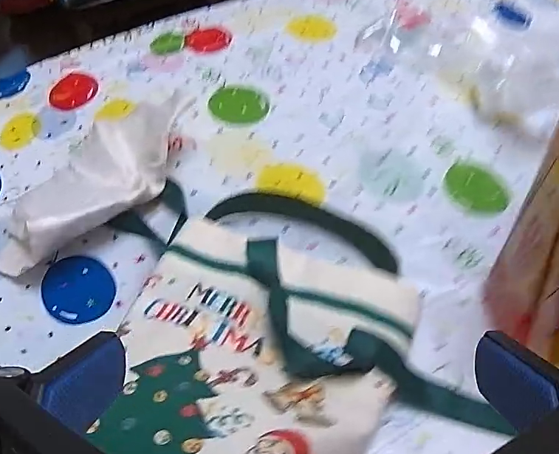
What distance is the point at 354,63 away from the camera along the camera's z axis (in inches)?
16.61

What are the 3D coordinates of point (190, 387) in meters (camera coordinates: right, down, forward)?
(-0.035, 0.064, 0.211)

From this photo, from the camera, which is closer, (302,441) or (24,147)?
(302,441)

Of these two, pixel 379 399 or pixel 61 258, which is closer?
pixel 379 399

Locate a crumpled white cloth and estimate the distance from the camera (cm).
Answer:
(93, 186), 32.6 cm

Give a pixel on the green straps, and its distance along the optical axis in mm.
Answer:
[277,308], 247 mm

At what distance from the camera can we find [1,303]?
28.7 centimetres

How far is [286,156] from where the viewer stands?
35.4cm

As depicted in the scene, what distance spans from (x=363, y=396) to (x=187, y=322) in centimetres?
8.4

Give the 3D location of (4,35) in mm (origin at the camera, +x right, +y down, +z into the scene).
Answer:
(-1174, -796, 2031)

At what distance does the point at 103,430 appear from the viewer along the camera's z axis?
7.69 inches

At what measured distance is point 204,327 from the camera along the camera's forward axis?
24.3 cm

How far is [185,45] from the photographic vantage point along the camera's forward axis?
453 mm

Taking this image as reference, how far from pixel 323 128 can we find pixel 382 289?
0.150m

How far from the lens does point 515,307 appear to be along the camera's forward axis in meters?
0.233

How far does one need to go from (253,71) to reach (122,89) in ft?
0.346

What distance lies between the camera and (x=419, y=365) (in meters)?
0.253
